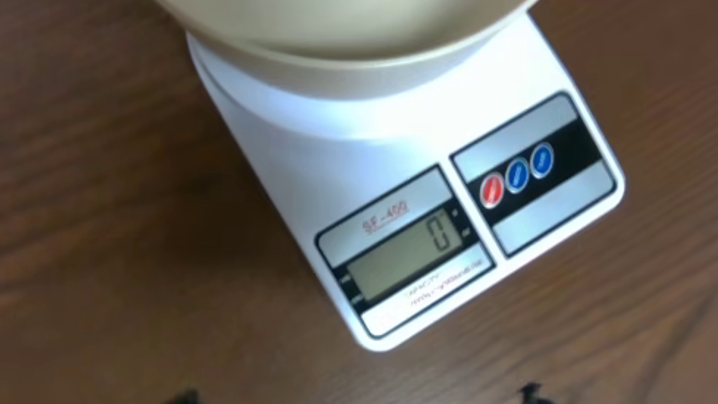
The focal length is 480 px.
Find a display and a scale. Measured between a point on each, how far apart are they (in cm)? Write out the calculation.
Display: pixel (426, 241), depth ≈ 21.7 cm
Scale: pixel (432, 181), depth ≈ 21.7 cm
Gap across the image ≈ 2.7 cm
Depth gap = 21.7 - 21.7 = 0.0 cm
Distance = √(gap across the image² + depth gap²) = √(2.7² + 0.0²) = 2.7 cm
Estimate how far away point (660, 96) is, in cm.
25.2
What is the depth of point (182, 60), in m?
0.240
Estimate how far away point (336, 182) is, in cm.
21.3
